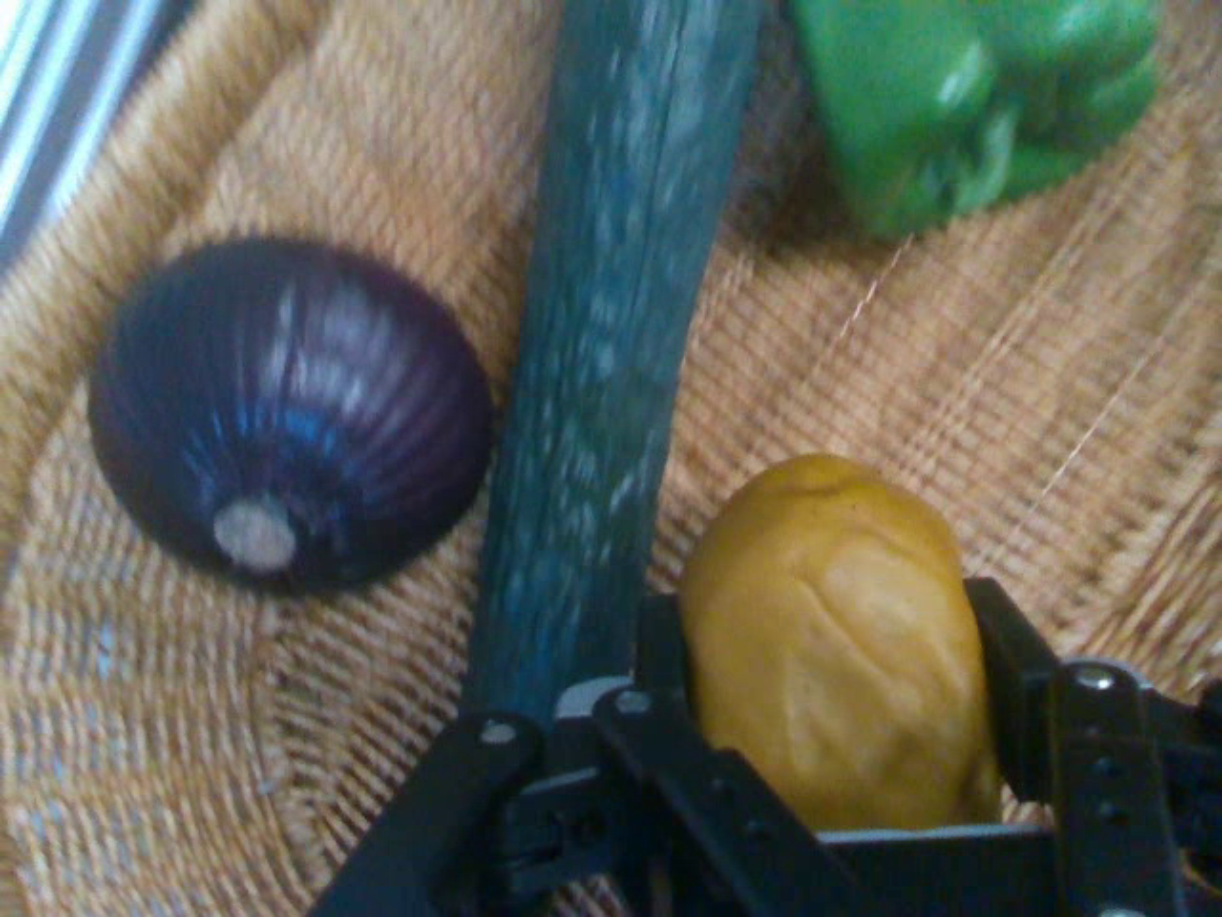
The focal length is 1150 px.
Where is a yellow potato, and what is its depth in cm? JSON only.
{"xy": [833, 621], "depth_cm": 15.6}
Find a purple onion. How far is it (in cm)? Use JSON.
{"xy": [285, 411], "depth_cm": 21.2}
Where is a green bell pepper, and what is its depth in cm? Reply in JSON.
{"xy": [976, 96], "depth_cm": 21.5}
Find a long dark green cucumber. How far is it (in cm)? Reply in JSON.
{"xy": [602, 383], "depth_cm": 22.3}
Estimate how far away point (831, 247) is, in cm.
26.7
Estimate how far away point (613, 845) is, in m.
0.133
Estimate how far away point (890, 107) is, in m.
0.216
